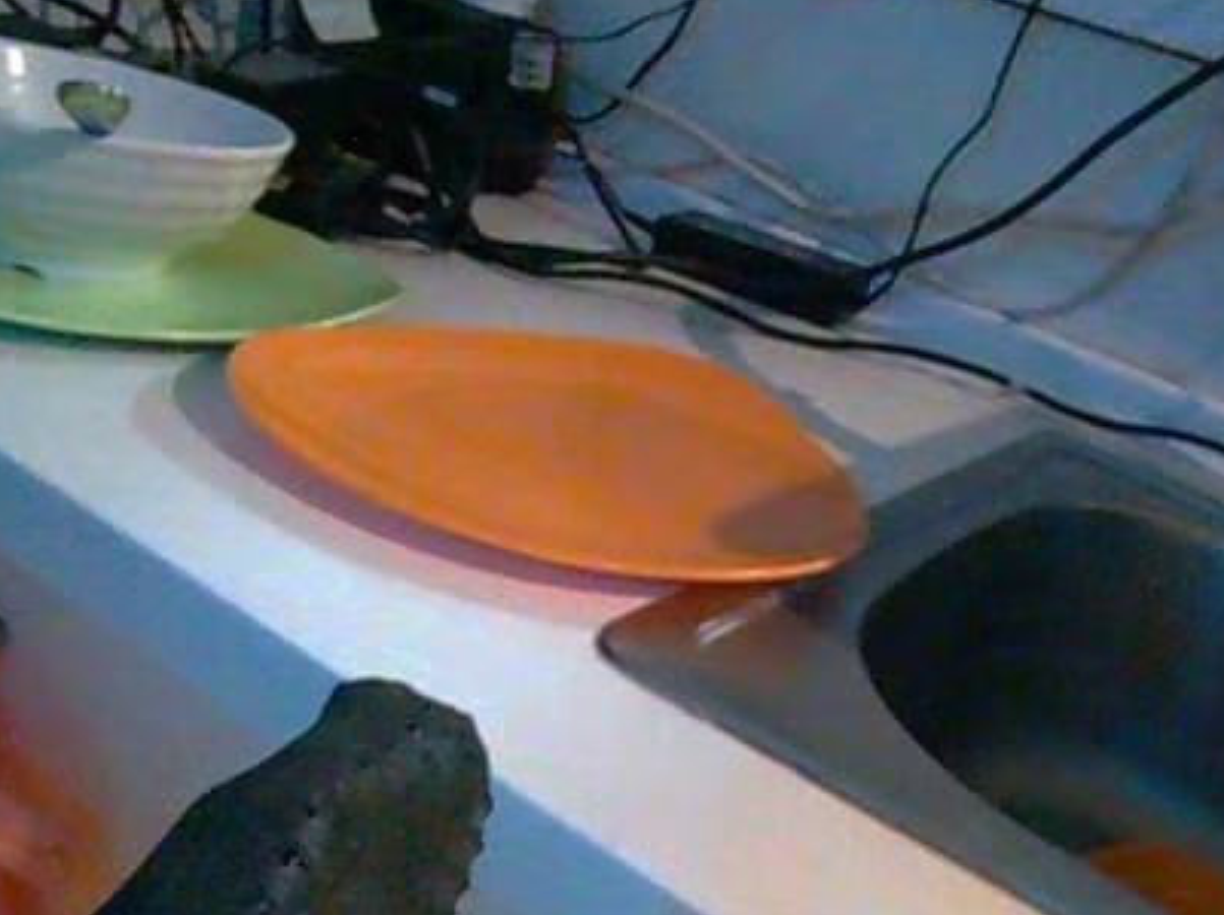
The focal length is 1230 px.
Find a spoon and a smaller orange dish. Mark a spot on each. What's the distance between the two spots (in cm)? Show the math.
Spoon: pixel (96, 105), depth ≈ 53.4 cm
Smaller orange dish: pixel (569, 449), depth ≈ 48.1 cm
Gap across the image ≈ 26.9 cm
Depth gap = 53.4 - 48.1 = 5.3 cm
Total distance = √(gap across the image² + depth gap²) = √(26.9² + 5.3²) = 27.4 cm
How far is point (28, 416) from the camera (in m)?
0.398
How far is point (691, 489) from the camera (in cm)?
47.6
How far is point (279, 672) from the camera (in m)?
0.336
